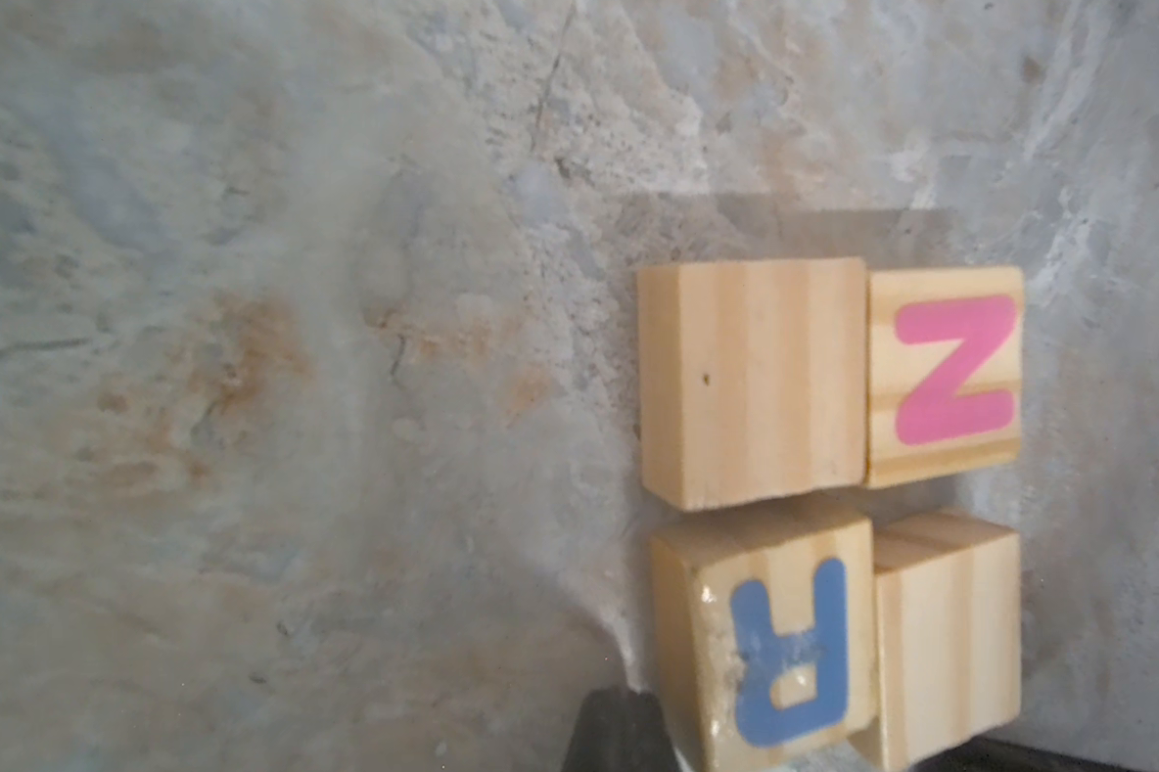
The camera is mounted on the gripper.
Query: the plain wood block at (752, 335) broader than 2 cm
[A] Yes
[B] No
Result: A
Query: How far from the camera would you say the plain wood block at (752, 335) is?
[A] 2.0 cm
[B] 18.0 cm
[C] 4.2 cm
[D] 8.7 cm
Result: D
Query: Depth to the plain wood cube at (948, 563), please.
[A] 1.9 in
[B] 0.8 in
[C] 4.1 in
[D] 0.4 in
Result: C
